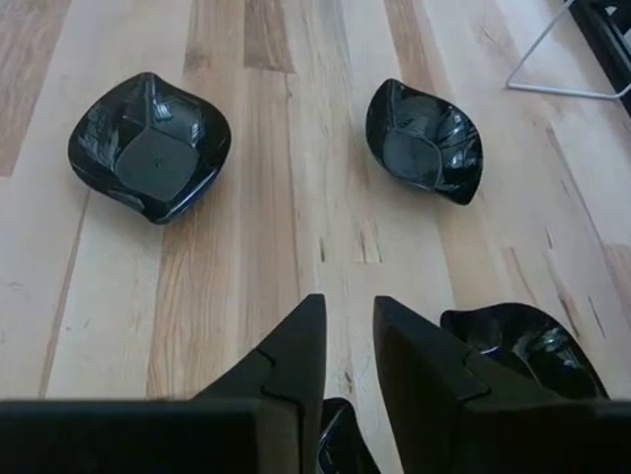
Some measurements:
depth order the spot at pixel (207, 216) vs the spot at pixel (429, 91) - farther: the spot at pixel (429, 91)
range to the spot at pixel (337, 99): 0.33 meters
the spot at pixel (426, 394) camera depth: 0.07 meters
